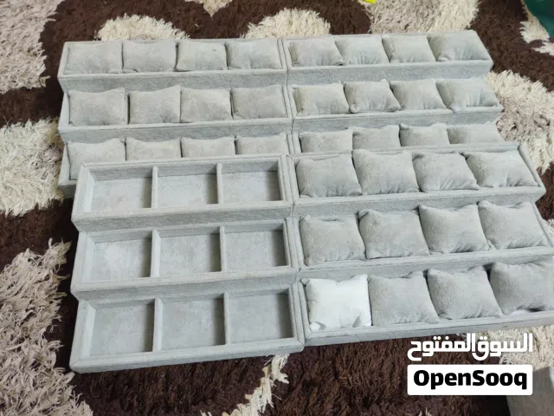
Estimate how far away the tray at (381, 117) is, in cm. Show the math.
Opposite edges: (289, 104), (493, 120)
Real size ≈ 37.4 cm
Size in the image = √((493 - 289)² + (120 - 104)²) = 205 px
Focal length ≈ 430 px
Depth = focal length × real size / size in the image = 430 × 37.4 / 205 = 78.4 cm
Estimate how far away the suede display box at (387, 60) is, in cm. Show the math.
Opposite edges: (285, 61), (488, 52)
Real size ≈ 37.9 cm
Size in the image = √((488 - 285)² + (61 - 52)²) = 203 px
Depth = focal length × real size / size in the image = 430 × 37.9 / 203 = 80.3 cm
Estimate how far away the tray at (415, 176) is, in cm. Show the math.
Opposite edges: (290, 186), (535, 170)
Real size ≈ 37.1 cm
Size in the image = √((535 - 290)² + (186 - 170)²) = 246 px
Depth = focal length × real size / size in the image = 430 × 37.1 / 246 = 64.8 cm
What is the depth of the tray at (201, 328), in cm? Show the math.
Opposite edges: (73, 337), (301, 318)
Real size ≈ 30.6 cm
Size in the image = √((301 - 73)² + (337 - 318)²) = 229 px
Depth = focal length × real size / size in the image = 430 × 30.6 / 229 = 57.5 cm
